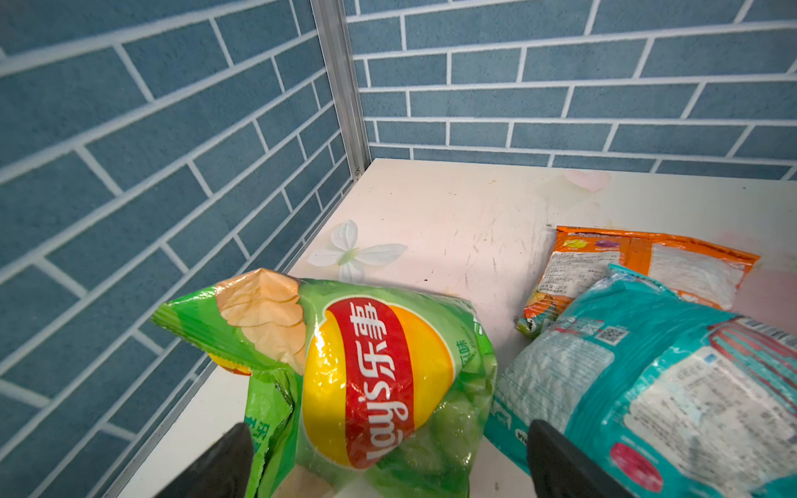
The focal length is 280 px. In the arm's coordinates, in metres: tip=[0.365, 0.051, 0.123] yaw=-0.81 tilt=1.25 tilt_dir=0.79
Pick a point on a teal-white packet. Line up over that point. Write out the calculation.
Teal-white packet: at (646, 388)
Going straight down, the gripper lands at: (399, 484)
Offset right in the image ≈ 0.122 m
Offset up in the image ≈ 0.026 m
Image right, in the arm's axes = (cos(yaw), sin(yaw)) = (cos(-0.81), sin(-0.81)) = (0.689, -0.724)
Image up, in the arm's axes = (-sin(yaw), cos(yaw)) = (0.724, 0.689)
Move = offset right × image right + offset up × image up = 0.122 × (0.689, -0.724) + 0.026 × (0.724, 0.689) = (0.103, -0.070) m
Target = tip + move = (0.365, 0.051) + (0.103, -0.070) = (0.468, -0.019) m
Distance to move = √(0.103² + (-0.070)²) = 0.125 m
Lined up already (within 0.02 m)? 0.125 ≥ 0.02, so no
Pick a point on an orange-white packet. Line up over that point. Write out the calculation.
Orange-white packet: at (638, 267)
Going straight down, the gripper lands at: (399, 484)
Offset right in the image ≈ 0.190 m
Offset up in the image ≈ 0.121 m
Image right, in the arm's axes = (cos(yaw), sin(yaw)) = (cos(-0.81), sin(-0.81)) = (0.689, -0.724)
Image up, in the arm's axes = (-sin(yaw), cos(yaw)) = (0.724, 0.689)
Move = offset right × image right + offset up × image up = 0.190 × (0.689, -0.724) + 0.121 × (0.724, 0.689) = (0.219, -0.054) m
Target = tip + move = (0.365, 0.051) + (0.219, -0.054) = (0.584, -0.003) m
Distance to move = √(0.219² + (-0.054)²) = 0.226 m
Lined up already (within 0.02 m)? 0.226 ≥ 0.02, so no
